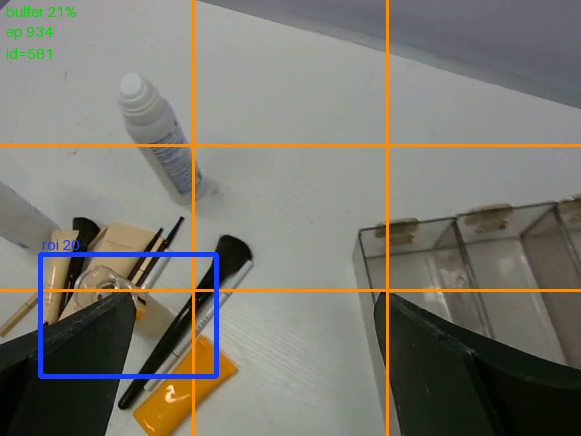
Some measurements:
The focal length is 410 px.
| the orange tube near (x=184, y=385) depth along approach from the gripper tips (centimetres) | 5.6 |
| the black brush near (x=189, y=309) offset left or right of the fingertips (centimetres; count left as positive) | 6.0 |
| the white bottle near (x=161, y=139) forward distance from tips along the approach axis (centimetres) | 20.6 |
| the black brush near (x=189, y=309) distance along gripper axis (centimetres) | 12.3 |
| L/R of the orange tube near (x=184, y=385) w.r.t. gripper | left |
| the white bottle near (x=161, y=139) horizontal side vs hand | left |
